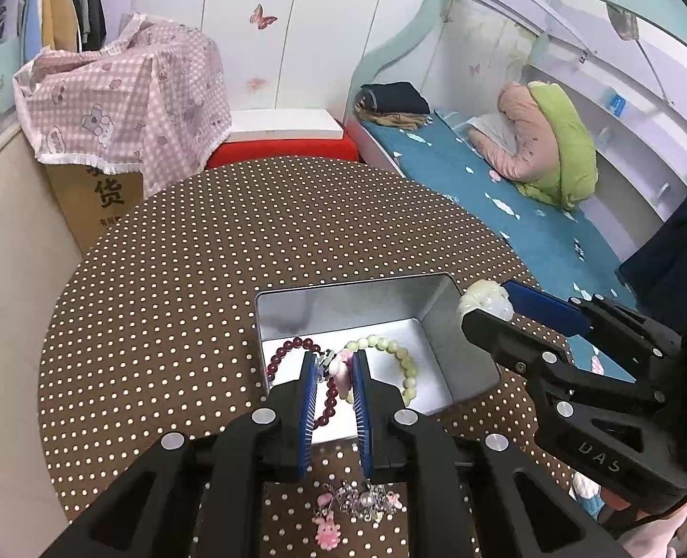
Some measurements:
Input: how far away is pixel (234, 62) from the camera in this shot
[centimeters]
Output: 107
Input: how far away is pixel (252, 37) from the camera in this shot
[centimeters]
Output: 100
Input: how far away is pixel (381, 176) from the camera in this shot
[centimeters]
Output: 42
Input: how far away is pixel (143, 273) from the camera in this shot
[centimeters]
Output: 24
